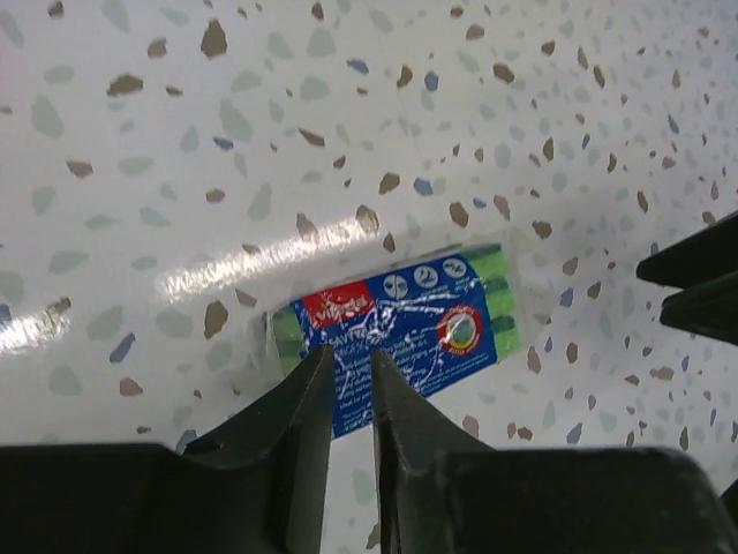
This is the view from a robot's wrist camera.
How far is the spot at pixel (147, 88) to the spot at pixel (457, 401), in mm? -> about 261 millimeters
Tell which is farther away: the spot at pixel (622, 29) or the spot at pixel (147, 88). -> the spot at pixel (622, 29)
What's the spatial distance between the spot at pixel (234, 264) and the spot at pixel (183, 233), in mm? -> about 31 millimeters
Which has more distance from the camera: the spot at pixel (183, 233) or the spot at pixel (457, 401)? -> the spot at pixel (457, 401)
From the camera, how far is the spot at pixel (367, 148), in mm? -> about 293 millimeters
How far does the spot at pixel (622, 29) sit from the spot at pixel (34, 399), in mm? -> about 536 millimeters
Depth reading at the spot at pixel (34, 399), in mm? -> about 204 millimeters
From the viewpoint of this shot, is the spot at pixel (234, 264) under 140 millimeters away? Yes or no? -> no
